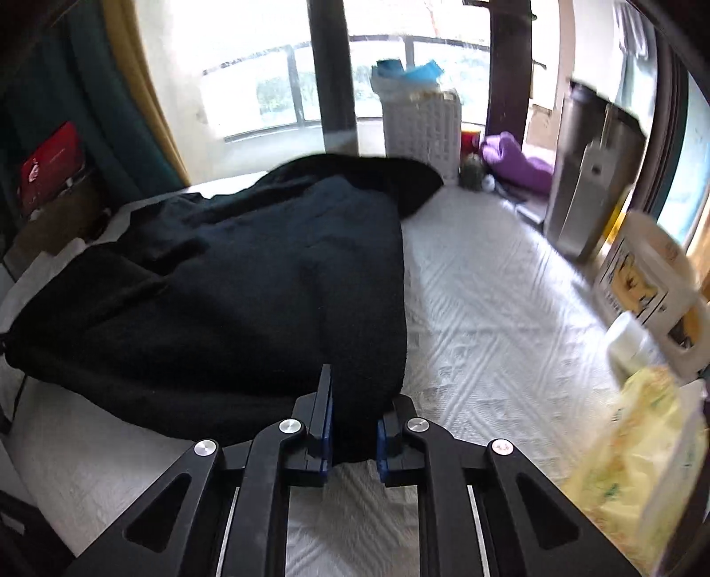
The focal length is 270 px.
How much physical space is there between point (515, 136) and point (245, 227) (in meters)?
0.477

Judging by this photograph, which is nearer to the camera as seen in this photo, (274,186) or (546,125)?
(274,186)

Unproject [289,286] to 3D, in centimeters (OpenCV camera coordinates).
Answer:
(-4.3, -1.2, 18.6)

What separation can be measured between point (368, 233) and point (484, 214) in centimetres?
15.0

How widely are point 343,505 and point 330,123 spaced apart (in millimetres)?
535

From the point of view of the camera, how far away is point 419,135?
0.271 m

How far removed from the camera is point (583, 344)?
14.9cm

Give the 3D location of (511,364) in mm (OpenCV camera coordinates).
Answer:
(104, 40, 153)

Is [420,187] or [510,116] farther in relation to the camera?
[510,116]

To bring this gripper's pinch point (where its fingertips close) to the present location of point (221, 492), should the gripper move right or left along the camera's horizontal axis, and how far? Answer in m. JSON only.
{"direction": "left", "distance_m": 0.038}

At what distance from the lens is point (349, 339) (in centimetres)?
14.4

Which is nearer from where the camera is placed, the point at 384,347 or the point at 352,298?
the point at 384,347

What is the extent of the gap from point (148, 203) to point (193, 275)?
15.94 inches

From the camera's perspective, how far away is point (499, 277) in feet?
0.668

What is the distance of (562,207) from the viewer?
0.186 m

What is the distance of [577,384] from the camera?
0.433ft

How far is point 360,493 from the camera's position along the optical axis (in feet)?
0.375

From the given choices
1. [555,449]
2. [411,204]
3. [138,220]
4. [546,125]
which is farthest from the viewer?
[546,125]

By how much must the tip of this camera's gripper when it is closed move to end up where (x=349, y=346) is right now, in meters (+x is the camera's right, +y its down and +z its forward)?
(-0.003, -0.014, 0.011)

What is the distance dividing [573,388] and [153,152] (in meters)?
0.663

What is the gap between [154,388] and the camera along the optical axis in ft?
0.486

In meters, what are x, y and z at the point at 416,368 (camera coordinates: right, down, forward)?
(0.040, 0.040, 0.162)

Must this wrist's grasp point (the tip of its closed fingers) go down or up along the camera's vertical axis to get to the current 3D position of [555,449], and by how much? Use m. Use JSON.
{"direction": "down", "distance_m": 0.050}

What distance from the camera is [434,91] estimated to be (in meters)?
0.224

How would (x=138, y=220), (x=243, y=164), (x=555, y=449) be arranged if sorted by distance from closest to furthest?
(x=555, y=449) < (x=138, y=220) < (x=243, y=164)

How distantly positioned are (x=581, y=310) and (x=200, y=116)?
668mm

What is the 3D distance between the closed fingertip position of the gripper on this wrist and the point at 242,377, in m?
0.070
